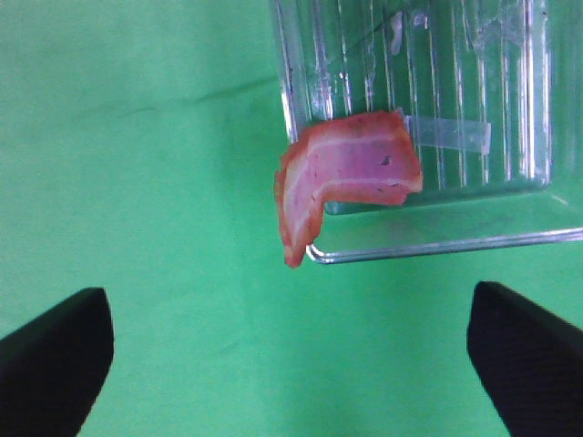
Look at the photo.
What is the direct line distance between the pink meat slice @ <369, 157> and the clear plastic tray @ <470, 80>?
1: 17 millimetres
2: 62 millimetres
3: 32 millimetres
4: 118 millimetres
2: 62 millimetres
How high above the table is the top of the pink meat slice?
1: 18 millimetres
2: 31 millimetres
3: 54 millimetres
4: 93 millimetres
4: 93 millimetres
